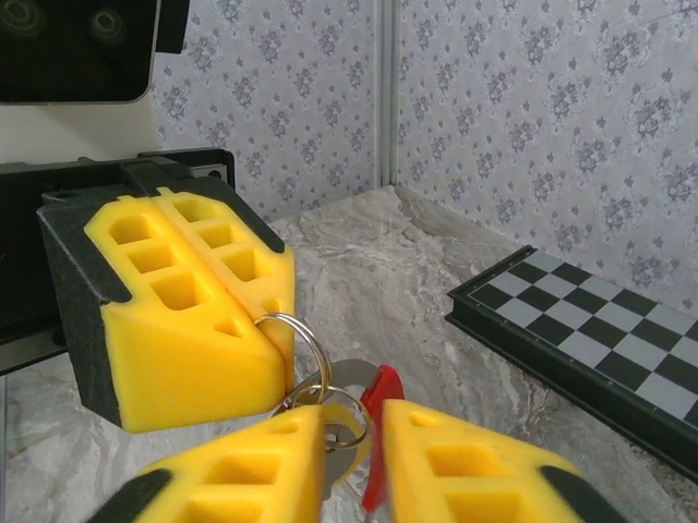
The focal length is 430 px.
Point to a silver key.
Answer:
(350,372)

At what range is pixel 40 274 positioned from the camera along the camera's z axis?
121mm

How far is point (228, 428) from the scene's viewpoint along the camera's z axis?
0.430 metres

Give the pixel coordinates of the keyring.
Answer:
(317, 347)

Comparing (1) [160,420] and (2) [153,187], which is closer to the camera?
(1) [160,420]

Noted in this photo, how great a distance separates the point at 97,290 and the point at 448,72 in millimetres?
773

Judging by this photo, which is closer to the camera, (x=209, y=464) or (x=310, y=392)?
(x=209, y=464)

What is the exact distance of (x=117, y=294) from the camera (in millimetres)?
88

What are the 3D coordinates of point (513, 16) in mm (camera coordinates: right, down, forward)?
(237, -358, 615)

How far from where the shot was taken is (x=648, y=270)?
0.572 meters

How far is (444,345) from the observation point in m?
0.518

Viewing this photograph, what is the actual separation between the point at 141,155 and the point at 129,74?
1.16 inches

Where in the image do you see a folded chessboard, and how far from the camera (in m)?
(588, 338), 0.464 m

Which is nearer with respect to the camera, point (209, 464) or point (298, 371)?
point (209, 464)

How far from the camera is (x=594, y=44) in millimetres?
539

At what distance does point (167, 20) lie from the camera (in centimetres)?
11.9

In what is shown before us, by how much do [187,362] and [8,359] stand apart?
0.080 metres

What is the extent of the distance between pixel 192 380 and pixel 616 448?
1.457 feet

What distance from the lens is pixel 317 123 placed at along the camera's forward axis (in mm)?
831

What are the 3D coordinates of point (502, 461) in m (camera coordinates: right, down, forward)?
(0.023, 0.031, 0.065)
